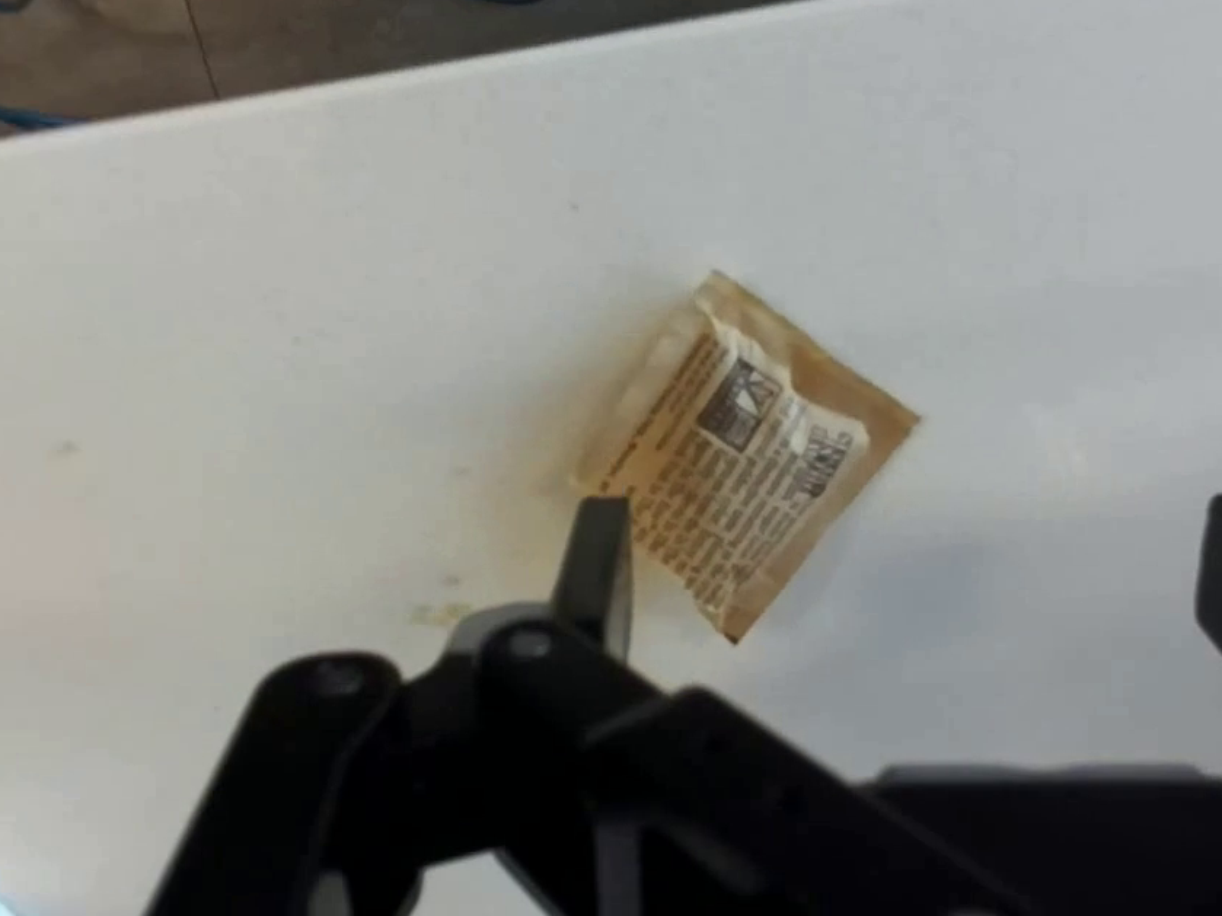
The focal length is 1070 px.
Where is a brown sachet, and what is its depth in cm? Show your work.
Location: (752, 465)
Endpoints: (629, 368), (826, 531)
Size in pixels = sqrt((826 - 629)^2 + (531 - 368)^2) = 256 px
Real size: about 4.8 cm
Depth = focal length * real size / size in pixels = 1070 * 4.8 / 256 = 20.1 cm
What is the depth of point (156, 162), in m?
0.183
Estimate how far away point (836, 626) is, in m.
0.215
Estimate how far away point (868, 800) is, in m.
0.085
